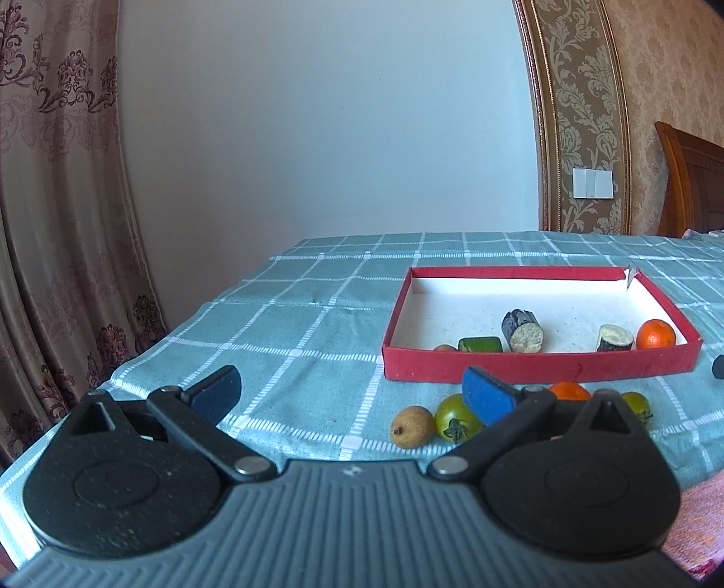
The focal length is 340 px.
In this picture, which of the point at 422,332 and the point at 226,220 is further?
the point at 226,220

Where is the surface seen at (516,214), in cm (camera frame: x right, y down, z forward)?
(49.3, -21.6, 90.9)

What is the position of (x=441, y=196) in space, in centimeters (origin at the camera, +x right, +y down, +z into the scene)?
(25.3, -25.5, 90.6)

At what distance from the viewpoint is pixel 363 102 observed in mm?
831

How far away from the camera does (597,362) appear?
0.698ft

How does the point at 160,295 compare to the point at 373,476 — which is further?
the point at 160,295

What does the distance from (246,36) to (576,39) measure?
1.013m

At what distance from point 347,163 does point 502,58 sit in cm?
57.2

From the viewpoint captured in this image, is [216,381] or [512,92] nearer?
[216,381]

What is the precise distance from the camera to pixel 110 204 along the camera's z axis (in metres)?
0.839

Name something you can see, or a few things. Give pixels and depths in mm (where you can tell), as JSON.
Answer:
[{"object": "small brown pear", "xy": [412, 427], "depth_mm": 198}, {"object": "red box", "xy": [538, 365], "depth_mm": 230}, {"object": "curtain", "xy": [54, 226]}, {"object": "green tomato", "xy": [454, 417], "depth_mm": 195}]

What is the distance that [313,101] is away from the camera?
2.740 feet

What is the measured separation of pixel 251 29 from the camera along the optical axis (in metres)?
0.754

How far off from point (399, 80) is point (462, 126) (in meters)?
0.219

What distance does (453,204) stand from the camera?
0.912m

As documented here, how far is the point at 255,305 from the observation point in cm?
46.0

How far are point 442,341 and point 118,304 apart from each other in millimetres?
945

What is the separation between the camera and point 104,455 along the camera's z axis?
5.1 centimetres
